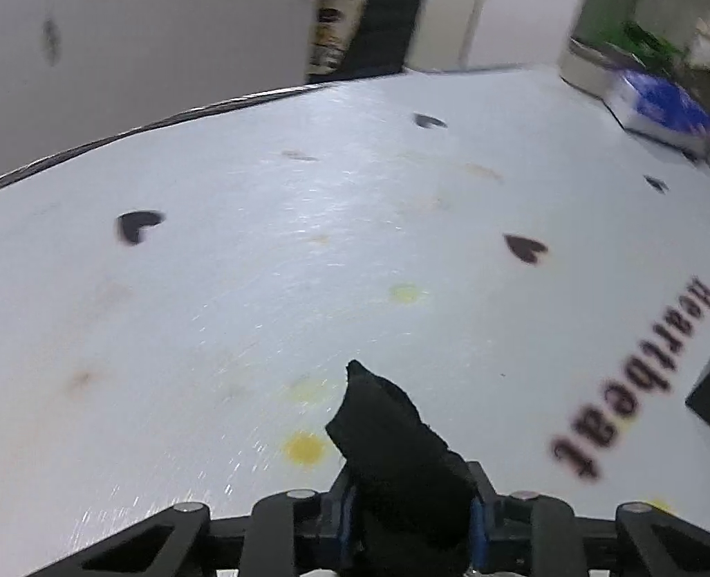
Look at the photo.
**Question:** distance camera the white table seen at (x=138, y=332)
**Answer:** 21.1 cm

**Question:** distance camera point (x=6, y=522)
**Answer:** 13.9 cm

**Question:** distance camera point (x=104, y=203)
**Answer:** 27.9 cm

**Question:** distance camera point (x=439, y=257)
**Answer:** 27.8 cm

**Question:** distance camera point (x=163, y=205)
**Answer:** 28.1 cm

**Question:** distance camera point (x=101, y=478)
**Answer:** 16.0 cm

